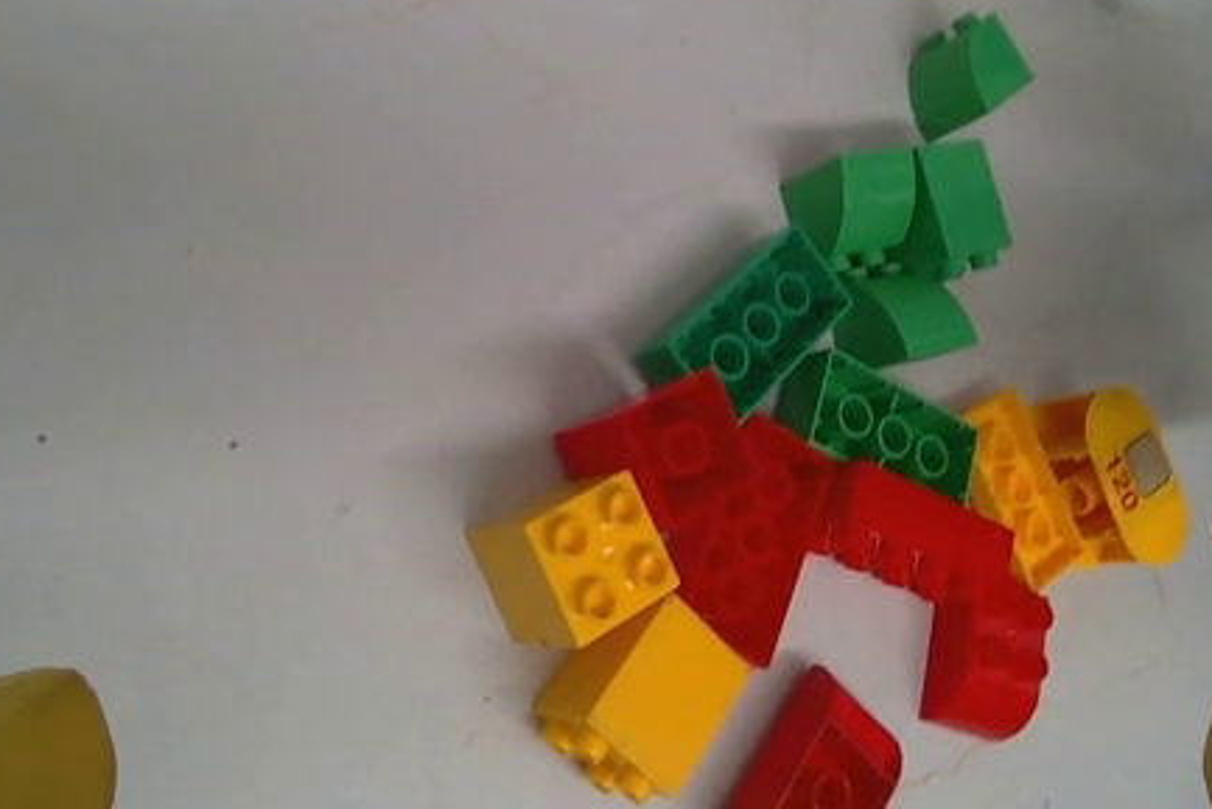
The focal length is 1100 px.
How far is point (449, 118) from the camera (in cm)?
30.8
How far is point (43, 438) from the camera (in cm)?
24.4
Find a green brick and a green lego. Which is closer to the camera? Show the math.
Green brick: at (967, 71), depth ≈ 37.8 cm
Green lego: at (838, 401), depth ≈ 32.7 cm
Compare the depths: 32.7 < 37.8
Closer to the camera: green lego
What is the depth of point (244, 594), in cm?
25.5
